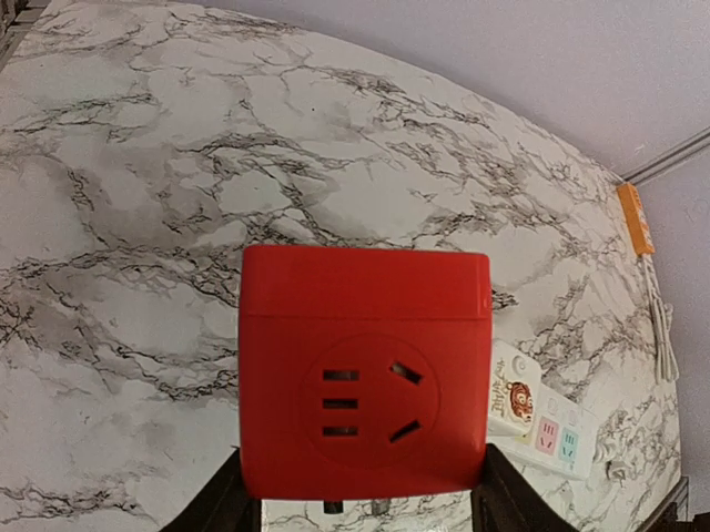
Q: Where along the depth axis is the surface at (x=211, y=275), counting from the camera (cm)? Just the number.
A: 25.0
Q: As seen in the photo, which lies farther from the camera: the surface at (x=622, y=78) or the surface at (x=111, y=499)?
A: surface at (x=622, y=78)
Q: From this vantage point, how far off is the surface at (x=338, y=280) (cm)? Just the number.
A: 8.0
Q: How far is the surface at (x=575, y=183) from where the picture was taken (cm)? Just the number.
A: 56.4
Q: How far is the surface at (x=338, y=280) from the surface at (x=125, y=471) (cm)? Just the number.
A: 21.5
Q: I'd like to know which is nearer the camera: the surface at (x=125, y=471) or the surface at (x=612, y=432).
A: surface at (x=125, y=471)
